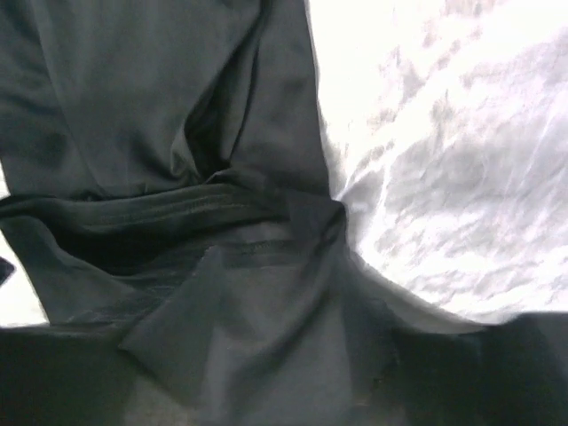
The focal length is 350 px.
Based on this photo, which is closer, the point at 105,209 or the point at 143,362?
the point at 143,362

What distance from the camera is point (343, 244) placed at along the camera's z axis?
0.203 m

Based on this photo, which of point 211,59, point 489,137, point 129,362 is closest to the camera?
point 129,362

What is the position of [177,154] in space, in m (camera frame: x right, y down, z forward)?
(-0.066, -0.033, 0.202)

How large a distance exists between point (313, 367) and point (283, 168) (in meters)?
0.129

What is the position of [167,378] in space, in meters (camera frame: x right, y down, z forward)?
(-0.031, 0.041, 0.085)

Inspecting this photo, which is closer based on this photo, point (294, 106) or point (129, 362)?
point (129, 362)

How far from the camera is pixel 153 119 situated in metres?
0.210

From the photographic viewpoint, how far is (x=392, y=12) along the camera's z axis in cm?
16.7

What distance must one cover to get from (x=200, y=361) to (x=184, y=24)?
177 mm

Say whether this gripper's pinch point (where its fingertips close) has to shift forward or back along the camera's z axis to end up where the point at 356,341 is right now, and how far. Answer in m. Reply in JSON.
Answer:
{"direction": "back", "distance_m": 0.044}

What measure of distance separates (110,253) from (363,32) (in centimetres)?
20.1

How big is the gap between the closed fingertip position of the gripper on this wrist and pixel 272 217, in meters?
0.057

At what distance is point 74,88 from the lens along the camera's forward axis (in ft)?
0.718

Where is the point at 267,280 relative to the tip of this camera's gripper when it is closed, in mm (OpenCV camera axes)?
(-9, 23, 58)

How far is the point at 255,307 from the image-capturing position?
0.691 ft

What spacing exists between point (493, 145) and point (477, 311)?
0.309 feet

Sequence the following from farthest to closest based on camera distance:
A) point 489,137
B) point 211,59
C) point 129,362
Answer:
point 211,59 → point 489,137 → point 129,362

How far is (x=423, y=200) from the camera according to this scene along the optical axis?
0.189 m

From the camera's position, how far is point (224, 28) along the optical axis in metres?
0.189

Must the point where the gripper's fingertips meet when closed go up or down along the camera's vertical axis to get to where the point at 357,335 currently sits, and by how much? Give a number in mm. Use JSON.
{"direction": "down", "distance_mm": 18}

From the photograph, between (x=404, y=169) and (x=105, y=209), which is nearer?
(x=404, y=169)

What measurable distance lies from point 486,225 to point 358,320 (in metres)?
0.120

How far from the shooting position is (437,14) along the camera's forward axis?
6.40 inches

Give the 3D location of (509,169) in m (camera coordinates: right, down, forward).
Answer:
(0.110, -0.021, 0.174)

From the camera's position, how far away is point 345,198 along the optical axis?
0.656 ft

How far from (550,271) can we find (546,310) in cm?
2.3
